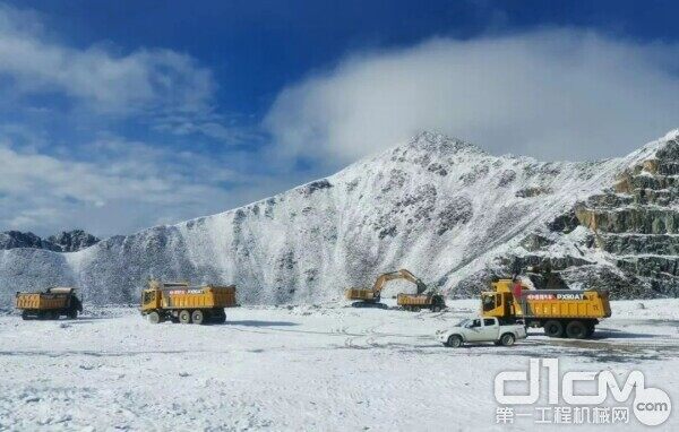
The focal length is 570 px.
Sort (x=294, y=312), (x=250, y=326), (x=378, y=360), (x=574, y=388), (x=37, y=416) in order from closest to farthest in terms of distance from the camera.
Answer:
(x=37, y=416), (x=574, y=388), (x=378, y=360), (x=250, y=326), (x=294, y=312)

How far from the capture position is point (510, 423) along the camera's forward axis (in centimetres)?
1342

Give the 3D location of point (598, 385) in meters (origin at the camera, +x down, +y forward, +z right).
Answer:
(5.24, 17.55, 8.02)

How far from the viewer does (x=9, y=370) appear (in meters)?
21.1

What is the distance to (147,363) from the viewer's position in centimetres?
2378

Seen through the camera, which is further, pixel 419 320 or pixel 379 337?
pixel 419 320

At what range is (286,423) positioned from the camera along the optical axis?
1354 centimetres

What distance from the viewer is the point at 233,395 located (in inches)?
656

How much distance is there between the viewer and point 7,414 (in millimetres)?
13039

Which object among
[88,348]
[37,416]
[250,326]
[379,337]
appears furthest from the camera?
[250,326]

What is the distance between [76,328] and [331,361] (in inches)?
1018

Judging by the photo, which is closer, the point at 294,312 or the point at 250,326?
the point at 250,326

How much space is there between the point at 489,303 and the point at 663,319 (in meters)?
21.4

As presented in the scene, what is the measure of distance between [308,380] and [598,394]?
360 inches

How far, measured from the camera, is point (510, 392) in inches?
663

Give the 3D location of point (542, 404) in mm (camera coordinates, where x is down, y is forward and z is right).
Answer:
(4936, 14828, 5321)

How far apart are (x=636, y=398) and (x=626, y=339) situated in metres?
20.0

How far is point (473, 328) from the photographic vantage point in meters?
31.3

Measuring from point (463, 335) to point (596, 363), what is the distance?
8927 millimetres

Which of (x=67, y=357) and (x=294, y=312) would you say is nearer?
(x=67, y=357)

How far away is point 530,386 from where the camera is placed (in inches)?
687

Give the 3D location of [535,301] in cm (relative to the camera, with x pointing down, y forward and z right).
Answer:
(563, 3728, 1293)

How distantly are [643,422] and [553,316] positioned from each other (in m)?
24.2
